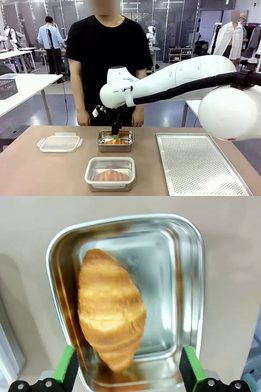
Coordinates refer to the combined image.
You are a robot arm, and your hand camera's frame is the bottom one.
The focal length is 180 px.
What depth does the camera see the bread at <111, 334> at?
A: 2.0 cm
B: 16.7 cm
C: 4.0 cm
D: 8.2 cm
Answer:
B: 16.7 cm
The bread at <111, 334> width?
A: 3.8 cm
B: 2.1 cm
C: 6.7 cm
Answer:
C: 6.7 cm
